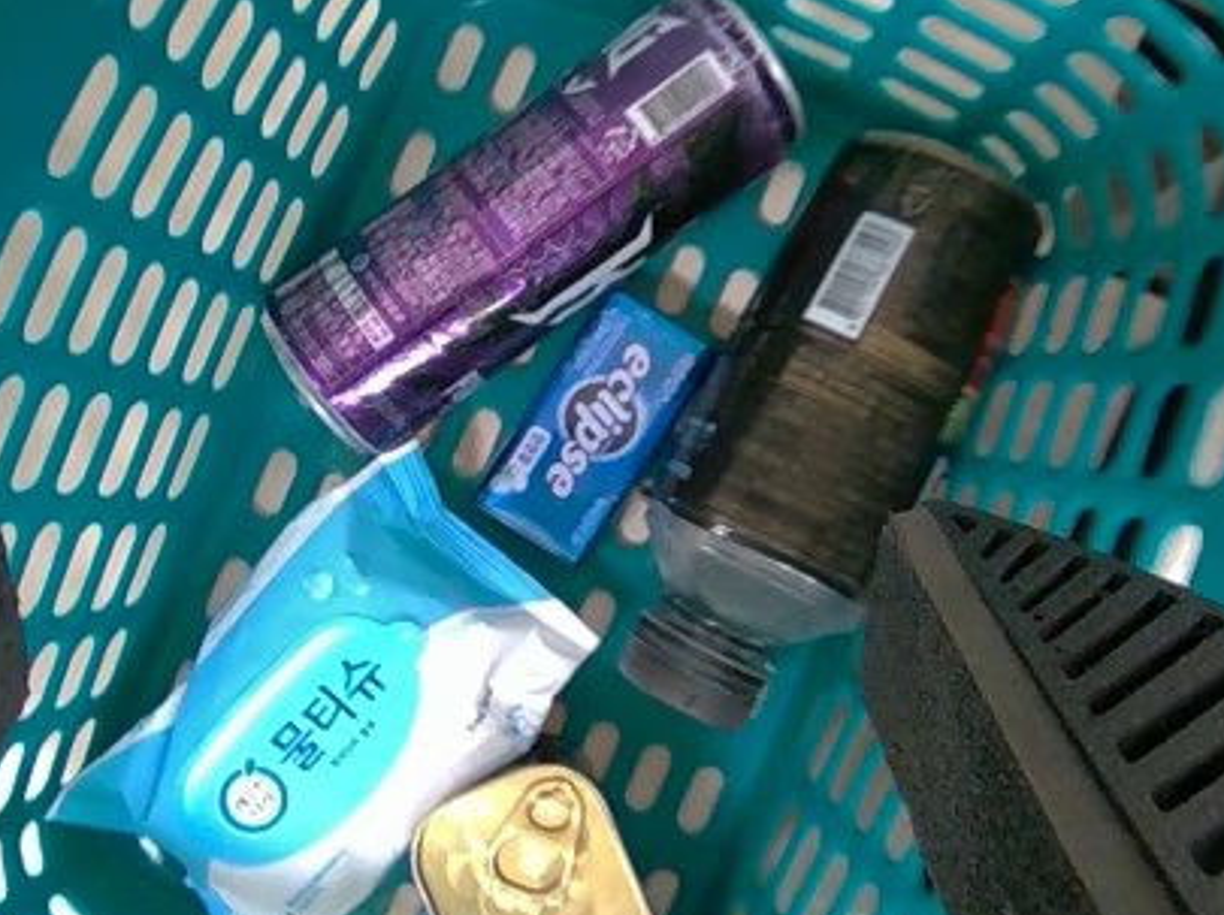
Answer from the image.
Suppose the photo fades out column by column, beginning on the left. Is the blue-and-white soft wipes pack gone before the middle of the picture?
yes
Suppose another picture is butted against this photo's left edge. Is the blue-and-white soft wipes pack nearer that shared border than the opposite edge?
yes
